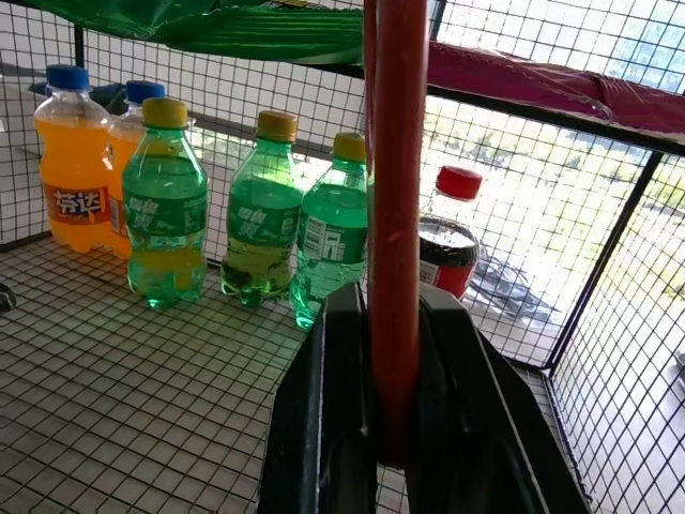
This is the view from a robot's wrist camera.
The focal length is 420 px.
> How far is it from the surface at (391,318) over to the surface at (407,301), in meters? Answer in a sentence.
The distance separating the surface at (391,318) and the surface at (407,301) is roughly 0.003m.
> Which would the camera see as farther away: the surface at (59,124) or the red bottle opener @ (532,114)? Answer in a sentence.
I don't see the red bottle opener anywhere in the frame.
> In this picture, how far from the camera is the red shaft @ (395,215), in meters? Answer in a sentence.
The estimated depth of the red shaft @ (395,215) from the camera is 0.059m.
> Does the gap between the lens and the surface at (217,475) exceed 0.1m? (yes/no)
Yes.
